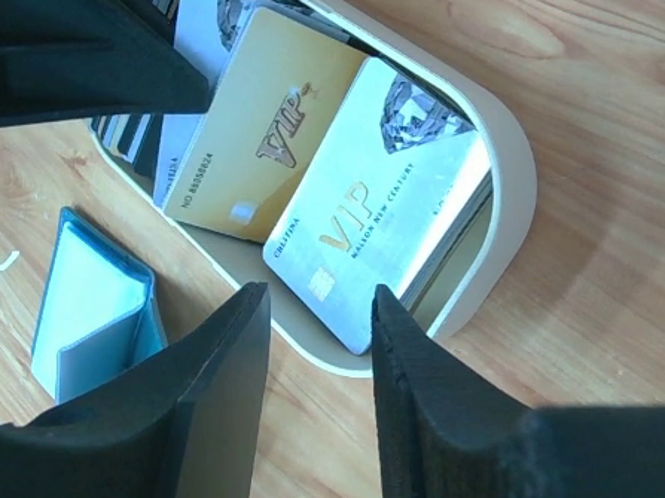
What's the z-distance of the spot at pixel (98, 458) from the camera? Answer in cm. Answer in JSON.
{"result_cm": 4.9}
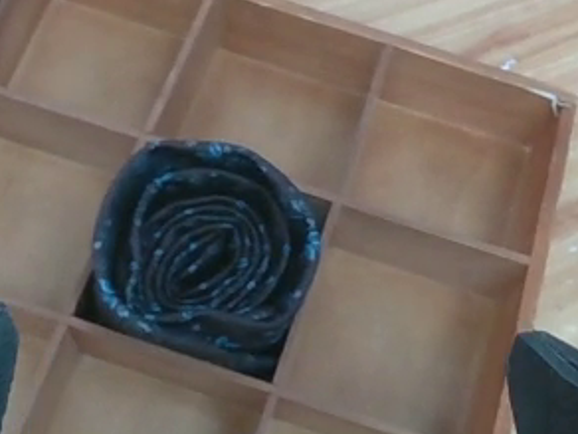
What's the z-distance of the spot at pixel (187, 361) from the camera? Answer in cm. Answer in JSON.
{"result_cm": 32.0}
